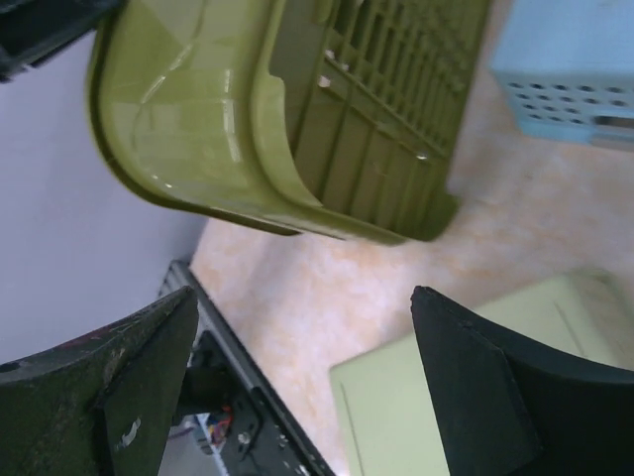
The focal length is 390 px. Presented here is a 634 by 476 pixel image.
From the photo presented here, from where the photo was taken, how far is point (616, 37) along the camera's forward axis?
205 millimetres

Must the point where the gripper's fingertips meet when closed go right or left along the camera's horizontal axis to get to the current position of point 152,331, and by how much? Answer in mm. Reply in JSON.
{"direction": "left", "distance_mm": 41}

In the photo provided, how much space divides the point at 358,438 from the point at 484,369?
220mm

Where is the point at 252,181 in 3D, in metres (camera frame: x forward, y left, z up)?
(0.201, 0.034, 0.031)

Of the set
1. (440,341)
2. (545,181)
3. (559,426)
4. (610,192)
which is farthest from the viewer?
(545,181)

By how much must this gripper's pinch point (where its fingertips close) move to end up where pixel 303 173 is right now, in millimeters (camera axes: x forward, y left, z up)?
(67, 4, 58)

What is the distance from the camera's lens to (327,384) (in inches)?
16.55

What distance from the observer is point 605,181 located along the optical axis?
0.27m

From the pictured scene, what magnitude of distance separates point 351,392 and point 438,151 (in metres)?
0.21

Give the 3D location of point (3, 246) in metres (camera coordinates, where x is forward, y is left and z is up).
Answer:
(0.601, 0.491, -0.008)

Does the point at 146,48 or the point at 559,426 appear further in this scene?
the point at 146,48

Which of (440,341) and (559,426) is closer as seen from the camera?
(559,426)

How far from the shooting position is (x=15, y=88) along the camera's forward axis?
1.725 feet

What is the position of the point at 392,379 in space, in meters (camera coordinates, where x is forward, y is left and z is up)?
(0.267, -0.052, -0.095)

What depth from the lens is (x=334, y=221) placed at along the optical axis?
0.25m

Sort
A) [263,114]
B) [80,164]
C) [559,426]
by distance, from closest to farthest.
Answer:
[559,426], [263,114], [80,164]

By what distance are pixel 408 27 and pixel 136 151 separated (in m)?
0.20

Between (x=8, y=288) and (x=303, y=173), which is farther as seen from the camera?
(x=8, y=288)

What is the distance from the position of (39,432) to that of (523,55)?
0.949ft

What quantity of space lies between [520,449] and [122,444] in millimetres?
86

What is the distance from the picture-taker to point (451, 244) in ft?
1.13

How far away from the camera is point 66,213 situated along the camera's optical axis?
629 mm

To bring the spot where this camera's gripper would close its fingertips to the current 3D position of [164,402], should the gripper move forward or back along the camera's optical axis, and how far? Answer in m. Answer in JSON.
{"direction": "back", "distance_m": 0.035}

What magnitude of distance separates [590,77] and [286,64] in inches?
6.68

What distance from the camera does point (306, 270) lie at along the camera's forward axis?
47.7 centimetres

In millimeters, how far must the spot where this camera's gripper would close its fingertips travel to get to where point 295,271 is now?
345

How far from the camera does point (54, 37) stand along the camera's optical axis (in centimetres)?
23.1
